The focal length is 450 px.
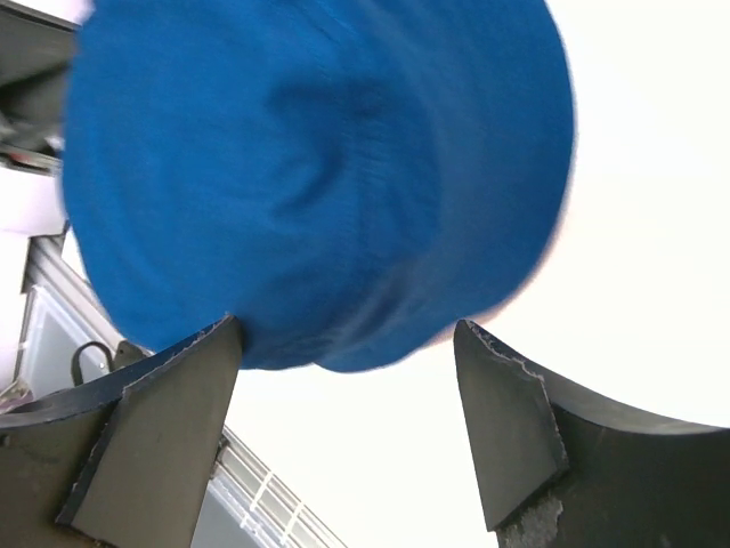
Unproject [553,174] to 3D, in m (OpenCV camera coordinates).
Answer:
(0.086, -0.049, 0.203)

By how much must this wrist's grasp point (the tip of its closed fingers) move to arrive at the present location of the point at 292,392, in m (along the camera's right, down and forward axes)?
(-0.066, 0.094, 0.295)

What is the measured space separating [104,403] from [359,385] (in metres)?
0.34

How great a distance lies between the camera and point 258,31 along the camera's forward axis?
123 mm

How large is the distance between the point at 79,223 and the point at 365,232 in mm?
121

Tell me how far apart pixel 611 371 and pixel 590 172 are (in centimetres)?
13.5

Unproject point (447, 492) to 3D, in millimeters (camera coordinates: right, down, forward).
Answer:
(70, 179, 375)

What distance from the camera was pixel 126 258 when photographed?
168mm

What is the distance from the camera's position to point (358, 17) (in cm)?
12.4

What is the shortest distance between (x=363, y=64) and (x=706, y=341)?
278 mm

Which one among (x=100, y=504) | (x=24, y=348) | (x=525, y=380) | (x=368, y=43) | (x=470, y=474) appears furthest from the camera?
(x=24, y=348)

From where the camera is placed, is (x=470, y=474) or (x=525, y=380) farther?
(x=470, y=474)

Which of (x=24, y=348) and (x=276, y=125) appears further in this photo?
(x=24, y=348)

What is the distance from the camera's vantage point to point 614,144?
0.934 ft

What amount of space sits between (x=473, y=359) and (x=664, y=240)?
225 millimetres

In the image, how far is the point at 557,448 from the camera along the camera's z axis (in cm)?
7.1

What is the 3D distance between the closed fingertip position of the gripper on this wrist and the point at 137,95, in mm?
107

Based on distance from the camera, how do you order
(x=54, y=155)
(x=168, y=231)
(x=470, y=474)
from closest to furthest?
(x=168, y=231) → (x=54, y=155) → (x=470, y=474)

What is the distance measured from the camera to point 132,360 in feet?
1.80

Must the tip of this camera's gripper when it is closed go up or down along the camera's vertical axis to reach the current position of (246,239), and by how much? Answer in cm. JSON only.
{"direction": "up", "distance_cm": 3.0}

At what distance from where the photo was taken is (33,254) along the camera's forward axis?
0.65 m

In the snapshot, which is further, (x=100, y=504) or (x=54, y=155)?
(x=54, y=155)

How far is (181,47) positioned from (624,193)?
0.27 meters

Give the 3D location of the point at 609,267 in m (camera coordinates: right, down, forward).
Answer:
(0.163, -0.009, 0.295)

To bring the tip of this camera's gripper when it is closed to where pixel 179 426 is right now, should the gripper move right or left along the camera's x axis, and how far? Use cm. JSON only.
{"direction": "left", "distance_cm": 3.6}

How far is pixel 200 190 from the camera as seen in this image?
5.71 inches

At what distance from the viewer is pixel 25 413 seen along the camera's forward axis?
73mm
